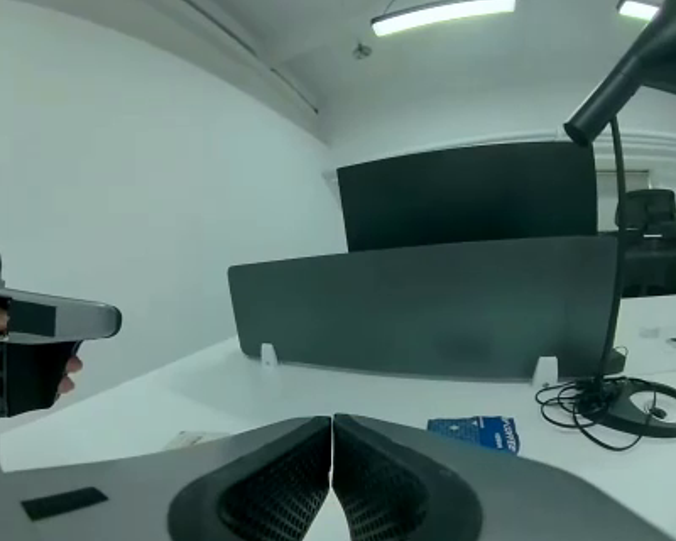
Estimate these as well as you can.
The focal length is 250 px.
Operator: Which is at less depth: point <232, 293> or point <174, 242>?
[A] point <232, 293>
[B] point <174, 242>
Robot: A
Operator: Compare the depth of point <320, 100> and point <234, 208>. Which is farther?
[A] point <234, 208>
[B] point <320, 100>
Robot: B
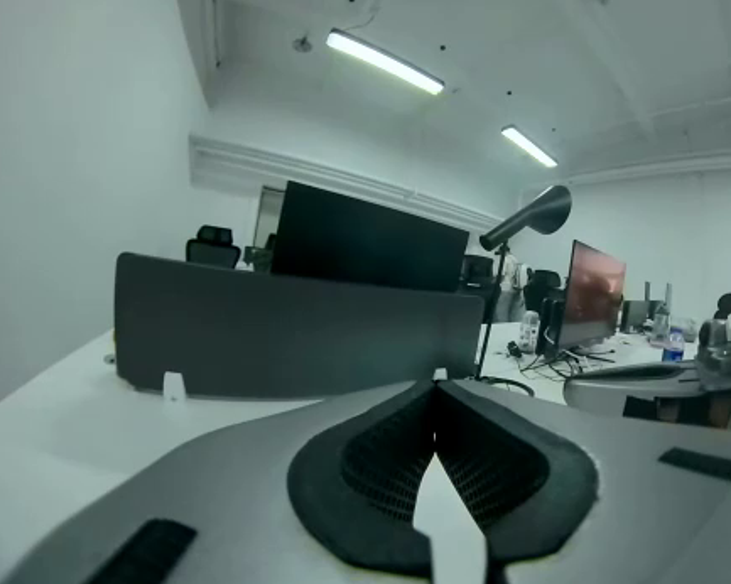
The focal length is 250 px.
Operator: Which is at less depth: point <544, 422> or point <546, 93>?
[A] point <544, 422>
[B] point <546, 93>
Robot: A
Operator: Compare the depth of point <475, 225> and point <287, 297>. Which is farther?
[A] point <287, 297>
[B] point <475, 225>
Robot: B
